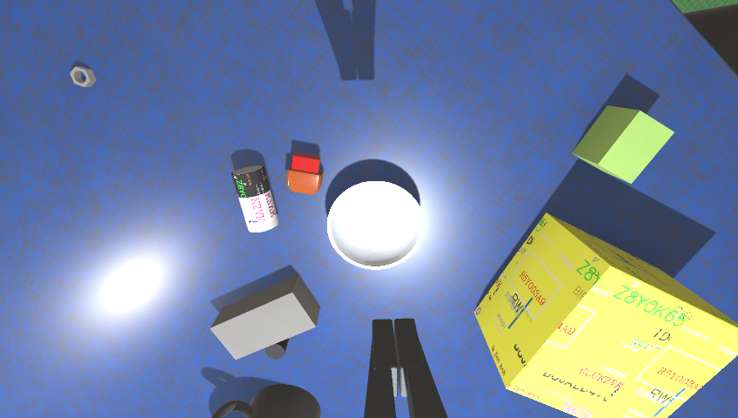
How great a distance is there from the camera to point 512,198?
30.5cm

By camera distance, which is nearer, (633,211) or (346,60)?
(346,60)

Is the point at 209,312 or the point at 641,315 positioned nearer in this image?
the point at 641,315

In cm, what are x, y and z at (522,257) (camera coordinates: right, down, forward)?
(13.6, 4.3, 31.2)

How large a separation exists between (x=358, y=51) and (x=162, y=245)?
0.798ft

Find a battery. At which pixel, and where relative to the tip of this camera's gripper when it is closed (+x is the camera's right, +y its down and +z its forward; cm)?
(255,198), offset (-10.0, -6.2, 12.7)

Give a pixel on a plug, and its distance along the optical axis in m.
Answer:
(305, 173), 0.279 m

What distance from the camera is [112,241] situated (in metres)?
0.323

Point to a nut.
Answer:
(78, 78)

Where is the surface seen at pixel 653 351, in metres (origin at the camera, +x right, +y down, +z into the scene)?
(0.200, 0.100, 0.249)

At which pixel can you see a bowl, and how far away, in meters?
(375, 225), 0.310 meters

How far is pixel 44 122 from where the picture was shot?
0.284 metres

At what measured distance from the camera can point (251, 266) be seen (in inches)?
13.04

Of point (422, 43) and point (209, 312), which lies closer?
point (422, 43)

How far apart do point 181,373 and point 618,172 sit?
452 millimetres

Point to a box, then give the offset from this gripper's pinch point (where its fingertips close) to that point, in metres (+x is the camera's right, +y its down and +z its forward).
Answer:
(600, 328), offset (0.148, 0.029, 0.089)

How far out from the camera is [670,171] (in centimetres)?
29.4

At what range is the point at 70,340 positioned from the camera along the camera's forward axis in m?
0.366

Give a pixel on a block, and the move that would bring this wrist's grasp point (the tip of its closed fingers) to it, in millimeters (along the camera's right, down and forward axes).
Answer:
(266, 317), offset (-102, 44, 164)

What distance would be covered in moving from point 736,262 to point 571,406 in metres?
0.218

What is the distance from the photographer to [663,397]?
264 mm

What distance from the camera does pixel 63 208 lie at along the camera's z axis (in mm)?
312

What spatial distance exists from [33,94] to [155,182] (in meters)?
0.107
